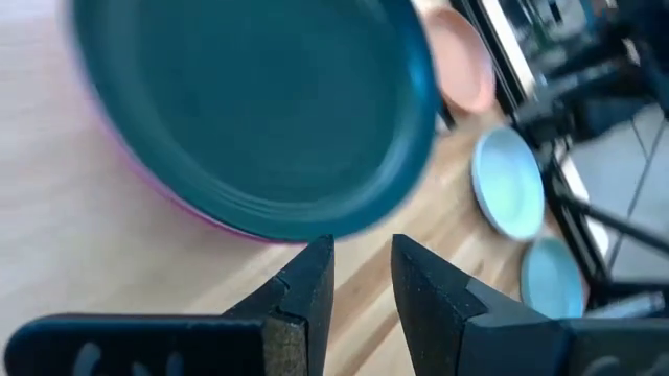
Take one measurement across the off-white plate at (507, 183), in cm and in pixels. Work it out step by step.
Physical size ~ 19.4 cm
Opposite edges: (490, 131), (526, 239)
Apparent size = sqrt((526 - 490)**2 + (239 - 131)**2) = 114 px
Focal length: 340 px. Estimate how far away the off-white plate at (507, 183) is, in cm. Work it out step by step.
Depth = focal length * physical size / apparent size = 340 * 19.4 / 114 = 57.9 cm
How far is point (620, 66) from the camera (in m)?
0.349
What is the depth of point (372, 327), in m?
0.395
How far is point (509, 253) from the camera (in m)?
0.579
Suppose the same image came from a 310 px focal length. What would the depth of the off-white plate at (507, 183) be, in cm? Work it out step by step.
Depth = focal length * physical size / apparent size = 310 * 19.4 / 114 = 52.8 cm
